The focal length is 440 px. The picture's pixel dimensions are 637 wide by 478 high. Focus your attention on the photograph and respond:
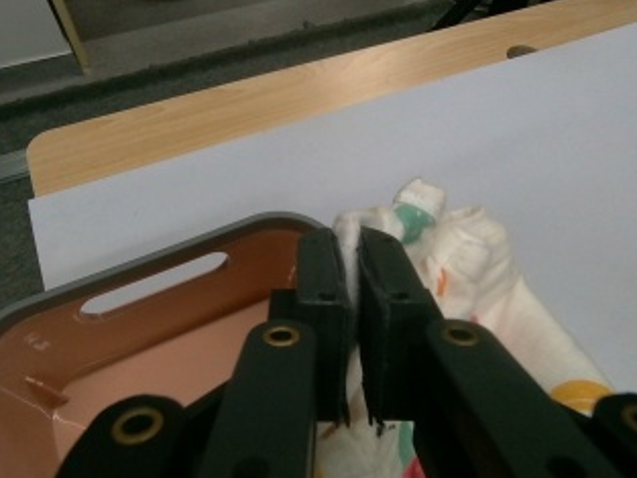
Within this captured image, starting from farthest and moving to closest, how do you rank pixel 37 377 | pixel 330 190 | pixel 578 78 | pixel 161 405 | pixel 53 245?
pixel 578 78, pixel 330 190, pixel 53 245, pixel 37 377, pixel 161 405

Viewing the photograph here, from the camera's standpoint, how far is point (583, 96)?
47.1 cm

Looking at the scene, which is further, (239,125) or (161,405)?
(239,125)

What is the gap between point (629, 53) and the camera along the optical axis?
0.520 meters

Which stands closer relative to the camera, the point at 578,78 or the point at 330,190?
the point at 330,190

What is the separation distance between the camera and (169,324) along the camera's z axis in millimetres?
280

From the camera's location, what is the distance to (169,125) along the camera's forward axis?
16.63 inches

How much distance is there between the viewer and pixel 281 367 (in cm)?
6.4

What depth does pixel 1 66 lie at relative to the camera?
3.798 ft

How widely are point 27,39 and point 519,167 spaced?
1.301 m

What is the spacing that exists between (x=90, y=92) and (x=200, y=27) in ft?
1.402

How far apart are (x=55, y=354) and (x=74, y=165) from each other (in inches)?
8.23

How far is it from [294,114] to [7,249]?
881 mm

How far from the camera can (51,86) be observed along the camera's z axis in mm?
1224

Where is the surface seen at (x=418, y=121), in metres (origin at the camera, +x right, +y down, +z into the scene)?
(0.095, -0.113, 0.427)

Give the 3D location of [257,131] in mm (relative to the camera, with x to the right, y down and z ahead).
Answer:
(-60, -105, 429)

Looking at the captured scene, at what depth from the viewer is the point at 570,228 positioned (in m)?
0.377

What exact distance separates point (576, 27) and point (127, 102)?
1.117 meters

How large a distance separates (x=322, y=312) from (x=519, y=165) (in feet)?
1.262

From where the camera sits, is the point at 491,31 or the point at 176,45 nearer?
the point at 491,31

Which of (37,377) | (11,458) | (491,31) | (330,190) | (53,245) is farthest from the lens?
(491,31)

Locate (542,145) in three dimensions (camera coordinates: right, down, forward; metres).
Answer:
(0.211, -0.089, 0.426)

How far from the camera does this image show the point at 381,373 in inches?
3.17
